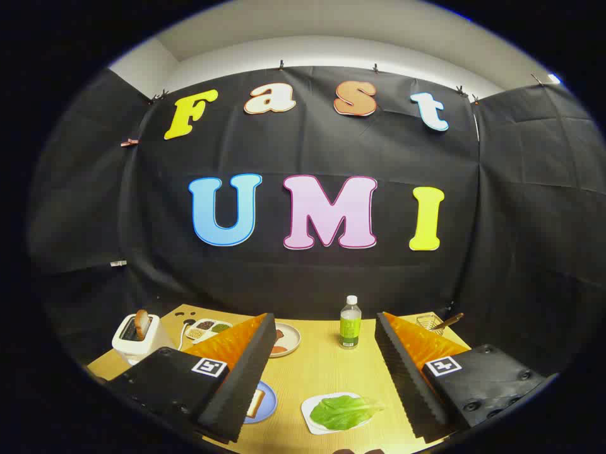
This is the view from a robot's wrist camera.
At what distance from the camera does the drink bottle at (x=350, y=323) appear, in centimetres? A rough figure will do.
52
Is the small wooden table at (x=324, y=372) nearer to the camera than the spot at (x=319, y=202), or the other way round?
small wooden table at (x=324, y=372)
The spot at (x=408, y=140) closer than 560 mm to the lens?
no
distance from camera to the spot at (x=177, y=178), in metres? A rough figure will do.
0.82
